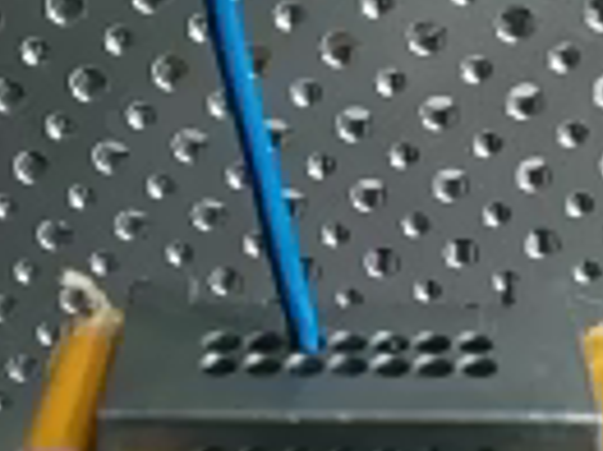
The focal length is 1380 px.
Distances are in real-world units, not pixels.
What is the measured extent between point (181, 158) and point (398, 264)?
61 millimetres

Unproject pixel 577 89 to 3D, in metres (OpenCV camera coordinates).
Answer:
(0.063, -0.031, 0.315)

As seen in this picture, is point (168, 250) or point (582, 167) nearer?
point (582, 167)

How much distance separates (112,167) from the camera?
1.105ft

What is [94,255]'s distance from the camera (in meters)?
0.350

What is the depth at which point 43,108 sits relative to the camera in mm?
328

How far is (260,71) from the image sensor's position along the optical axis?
1.052 ft

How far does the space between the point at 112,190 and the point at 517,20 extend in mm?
106

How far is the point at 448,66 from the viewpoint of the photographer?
314 mm

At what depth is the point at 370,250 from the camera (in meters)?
0.344

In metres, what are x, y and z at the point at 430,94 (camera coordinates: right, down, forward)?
(0.030, -0.030, 0.318)

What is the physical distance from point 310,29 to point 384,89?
0.023 m

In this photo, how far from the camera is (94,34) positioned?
316 mm

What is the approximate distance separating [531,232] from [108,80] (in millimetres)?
108

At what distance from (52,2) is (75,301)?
0.083 metres

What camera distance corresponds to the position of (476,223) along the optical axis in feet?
1.104

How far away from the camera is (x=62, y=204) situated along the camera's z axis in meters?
0.342

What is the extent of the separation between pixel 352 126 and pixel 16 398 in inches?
4.84

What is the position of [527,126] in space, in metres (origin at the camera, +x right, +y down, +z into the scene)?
(0.053, -0.023, 0.321)
